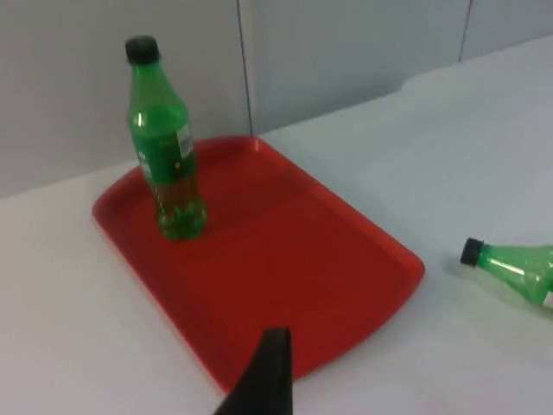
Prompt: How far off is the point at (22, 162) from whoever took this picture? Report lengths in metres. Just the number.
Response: 0.690

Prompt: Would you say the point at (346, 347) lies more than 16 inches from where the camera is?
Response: Yes.

